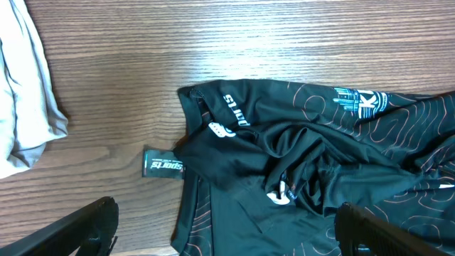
Question: If this photo were flipped vertically, which side would the cloth located at [33, 123] be on, left or right? Answer in JSON.
Answer: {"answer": "left"}

Question: If something struck the cloth located at [33, 123] on its right as seen in the photo, would the cloth located at [33, 123] move toward the middle or the edge of the frame? Answer in JSON.
Answer: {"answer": "the edge"}

